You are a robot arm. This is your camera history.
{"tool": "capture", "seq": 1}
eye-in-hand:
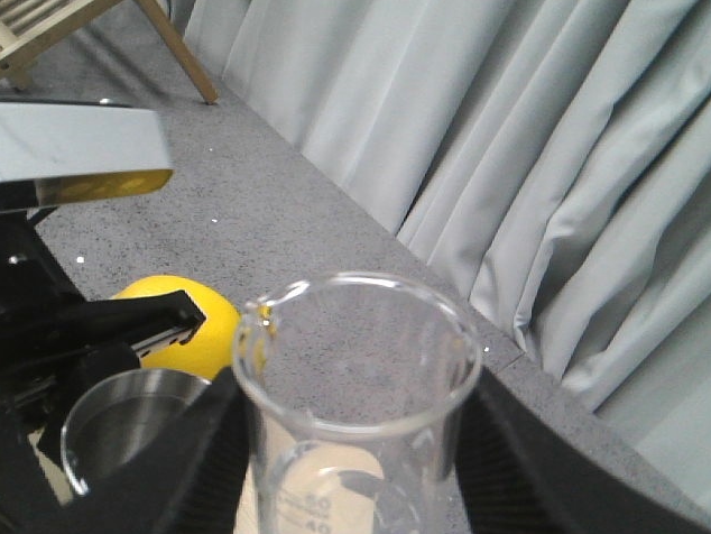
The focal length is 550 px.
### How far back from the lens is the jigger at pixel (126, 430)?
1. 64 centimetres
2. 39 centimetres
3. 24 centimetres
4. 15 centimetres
4.

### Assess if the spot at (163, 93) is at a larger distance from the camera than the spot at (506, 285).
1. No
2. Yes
2.

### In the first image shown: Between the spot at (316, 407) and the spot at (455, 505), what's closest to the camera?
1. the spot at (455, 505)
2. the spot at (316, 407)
2.

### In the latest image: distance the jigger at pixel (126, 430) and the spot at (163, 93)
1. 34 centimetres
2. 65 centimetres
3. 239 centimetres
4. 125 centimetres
2.

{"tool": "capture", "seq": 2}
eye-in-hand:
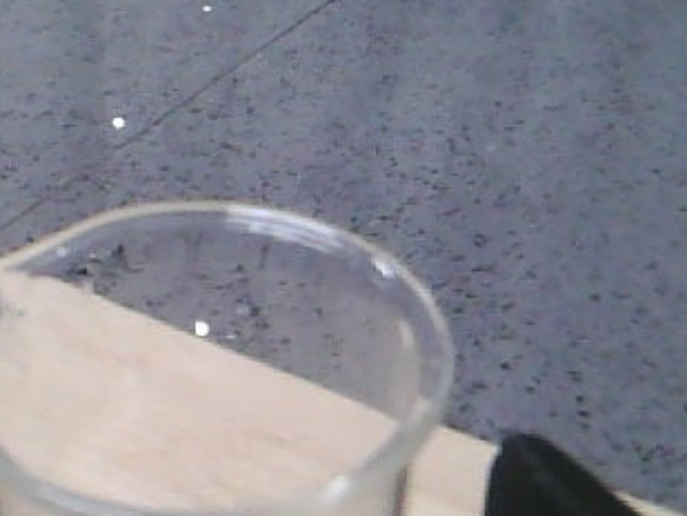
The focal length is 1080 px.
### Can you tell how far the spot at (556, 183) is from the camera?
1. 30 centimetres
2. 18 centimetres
1.

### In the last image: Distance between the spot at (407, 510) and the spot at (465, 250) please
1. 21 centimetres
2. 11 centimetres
2.

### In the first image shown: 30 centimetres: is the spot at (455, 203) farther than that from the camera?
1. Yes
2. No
1.

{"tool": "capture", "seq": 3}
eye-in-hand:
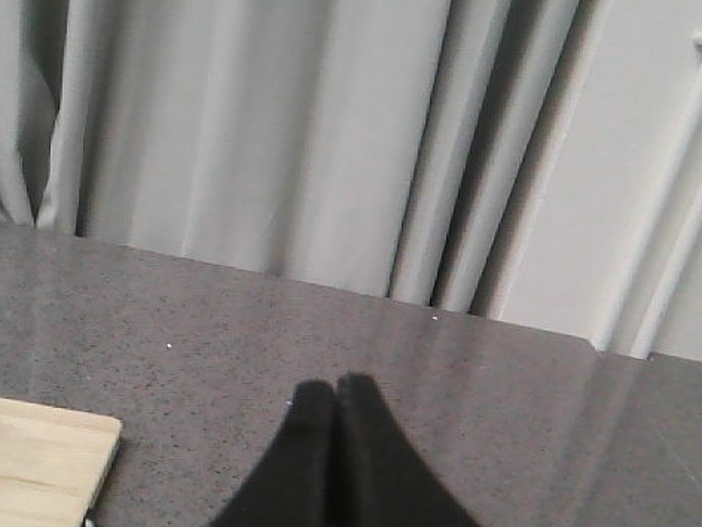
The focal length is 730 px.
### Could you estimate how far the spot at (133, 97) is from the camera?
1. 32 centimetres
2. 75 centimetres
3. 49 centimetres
2.

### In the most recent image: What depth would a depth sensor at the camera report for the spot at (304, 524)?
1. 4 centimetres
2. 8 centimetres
2.

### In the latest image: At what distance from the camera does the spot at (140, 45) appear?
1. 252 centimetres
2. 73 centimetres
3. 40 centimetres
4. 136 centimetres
2.

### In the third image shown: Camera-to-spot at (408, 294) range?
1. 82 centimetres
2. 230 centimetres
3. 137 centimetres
1.

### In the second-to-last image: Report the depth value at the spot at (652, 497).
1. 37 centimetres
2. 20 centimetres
2.

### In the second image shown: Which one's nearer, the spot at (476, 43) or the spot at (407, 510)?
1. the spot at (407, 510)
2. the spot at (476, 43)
1.

